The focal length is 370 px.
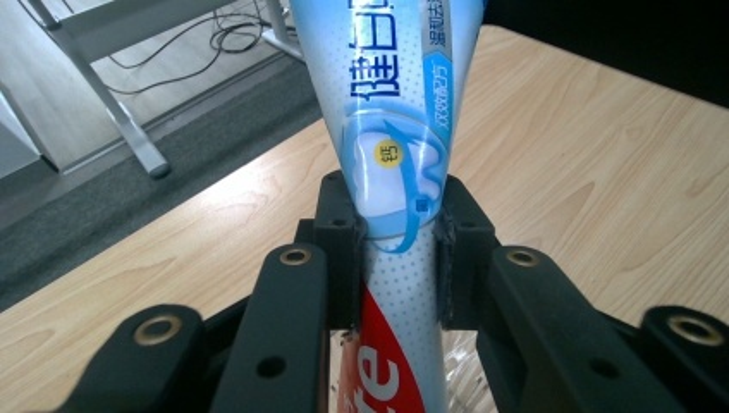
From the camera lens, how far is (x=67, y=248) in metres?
1.068

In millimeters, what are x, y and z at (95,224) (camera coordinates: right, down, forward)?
(-811, 53, 1116)

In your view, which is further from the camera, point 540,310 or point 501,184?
point 501,184

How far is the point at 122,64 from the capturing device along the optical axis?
65.50 inches

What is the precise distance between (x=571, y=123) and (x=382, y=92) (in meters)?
0.299

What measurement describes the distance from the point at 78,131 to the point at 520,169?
1.642 metres

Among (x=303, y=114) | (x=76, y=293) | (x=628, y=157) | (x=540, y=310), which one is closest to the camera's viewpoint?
(x=540, y=310)

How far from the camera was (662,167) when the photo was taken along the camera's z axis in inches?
11.24

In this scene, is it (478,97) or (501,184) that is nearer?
(501,184)

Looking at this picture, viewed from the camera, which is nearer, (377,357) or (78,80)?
(377,357)

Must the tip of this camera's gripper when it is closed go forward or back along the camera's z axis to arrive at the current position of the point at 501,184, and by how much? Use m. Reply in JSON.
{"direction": "forward", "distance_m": 0.177}

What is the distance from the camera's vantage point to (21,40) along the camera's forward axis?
1891mm

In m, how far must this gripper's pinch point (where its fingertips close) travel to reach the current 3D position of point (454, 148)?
0.223

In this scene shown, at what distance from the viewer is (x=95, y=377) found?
5.0 centimetres

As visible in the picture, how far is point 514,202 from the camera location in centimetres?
27.8

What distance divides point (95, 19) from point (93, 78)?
7.21 inches

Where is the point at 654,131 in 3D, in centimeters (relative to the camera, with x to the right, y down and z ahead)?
(24.2, -6.3, 30.9)

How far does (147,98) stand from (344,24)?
5.588ft

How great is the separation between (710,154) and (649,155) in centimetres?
4.5

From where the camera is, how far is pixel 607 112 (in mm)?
328

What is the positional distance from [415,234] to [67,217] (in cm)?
140.1

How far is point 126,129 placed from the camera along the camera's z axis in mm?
1321

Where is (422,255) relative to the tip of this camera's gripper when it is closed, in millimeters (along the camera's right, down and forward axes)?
(3, 9, -26)

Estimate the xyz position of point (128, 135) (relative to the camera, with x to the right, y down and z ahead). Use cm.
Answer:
(-83.3, -25.3, 130.5)

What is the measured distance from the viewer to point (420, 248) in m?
0.086

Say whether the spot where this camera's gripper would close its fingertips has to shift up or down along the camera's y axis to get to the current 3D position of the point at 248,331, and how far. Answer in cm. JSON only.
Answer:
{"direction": "down", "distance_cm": 1.7}

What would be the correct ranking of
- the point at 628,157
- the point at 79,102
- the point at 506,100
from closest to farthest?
the point at 628,157
the point at 506,100
the point at 79,102
